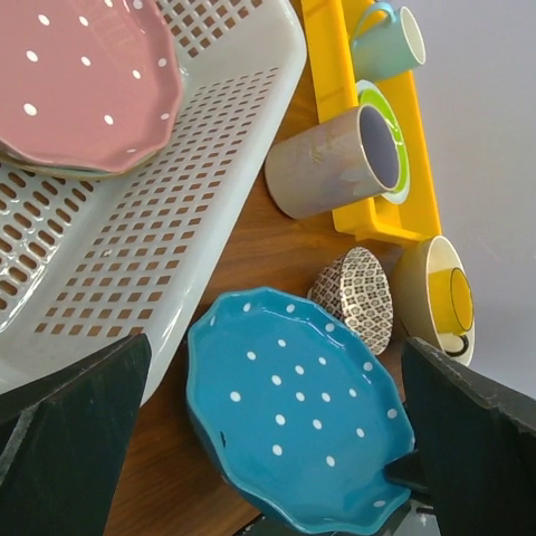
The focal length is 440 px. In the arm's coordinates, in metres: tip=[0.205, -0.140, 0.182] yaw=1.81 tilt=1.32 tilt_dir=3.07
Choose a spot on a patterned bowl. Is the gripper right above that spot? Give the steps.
Patterned bowl: pixel (298, 418)
Spot straight below the gripper: (49, 373)
Offset right in the image ~ 0.154 m
Offset up in the image ~ -0.024 m
Image right, in the arm's axes = (cos(yaw), sin(yaw)) = (cos(1.81), sin(1.81)) = (-0.237, 0.972)
Image up, in the arm's axes = (-sin(yaw), cos(yaw)) = (-0.972, -0.237)
Move = offset right * image right + offset up * image up = 0.154 * (-0.237, 0.972) + (-0.024) * (-0.972, -0.237) = (-0.013, 0.155) m
Target = tip + move = (0.205, -0.140) + (-0.013, 0.155) = (0.192, 0.015) m
Length of the move = sqrt((-0.013)**2 + 0.155**2) = 0.156 m
Lined up (within 0.02 m)? 0.156 >= 0.02, so no
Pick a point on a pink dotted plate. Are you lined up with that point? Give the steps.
Pink dotted plate: pixel (60, 83)
Spot straight below the gripper: (49, 373)
Offset right in the image ~ -0.037 m, after correcting for the viewing angle (in raw pixels, the point is right of the landing spot)
Offset up in the image ~ 0.164 m
Image right, in the arm's axes = (cos(yaw), sin(yaw)) = (cos(1.81), sin(1.81)) = (-0.237, 0.972)
Image up, in the arm's axes = (-sin(yaw), cos(yaw)) = (-0.972, -0.237)
Move = offset right * image right + offset up * image up = -0.037 * (-0.237, 0.972) + 0.164 * (-0.972, -0.237) = (-0.151, -0.075) m
Target = tip + move = (0.205, -0.140) + (-0.151, -0.075) = (0.054, -0.215) m
Length of the move = sqrt((-0.151)**2 + (-0.075)**2) = 0.169 m
Lined up (within 0.02 m)? 0.169 >= 0.02, so no
